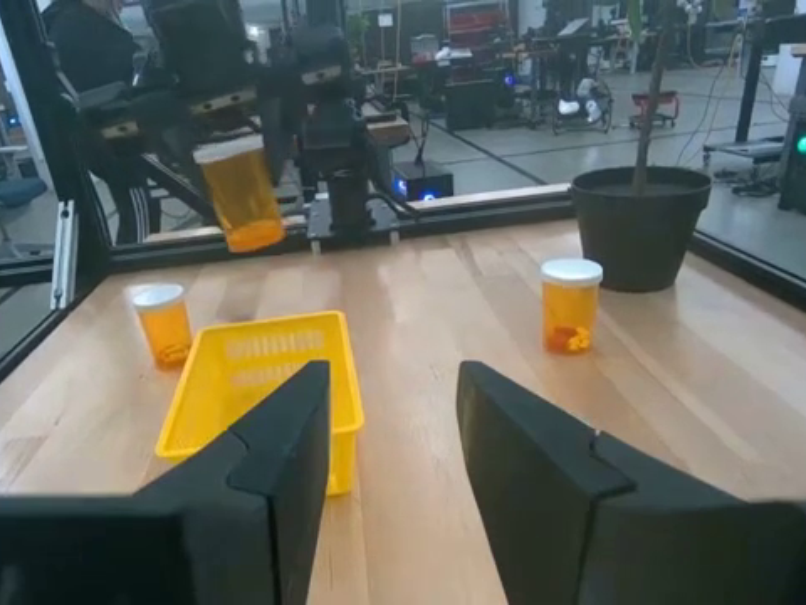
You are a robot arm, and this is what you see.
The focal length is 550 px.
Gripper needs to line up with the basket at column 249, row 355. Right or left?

left

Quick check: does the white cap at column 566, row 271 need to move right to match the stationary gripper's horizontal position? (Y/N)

N.

